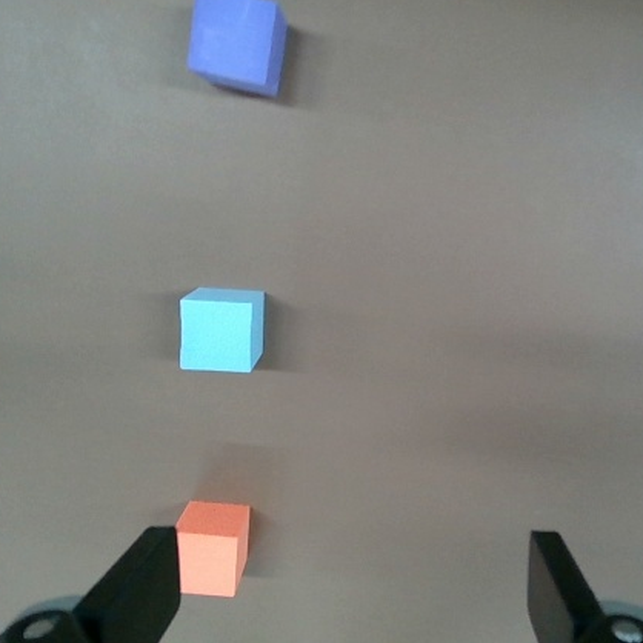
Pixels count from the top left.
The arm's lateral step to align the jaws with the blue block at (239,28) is eleven centimetres left.
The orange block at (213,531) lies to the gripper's left.
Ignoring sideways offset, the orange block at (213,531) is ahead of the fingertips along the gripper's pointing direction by thirty-seven centimetres.
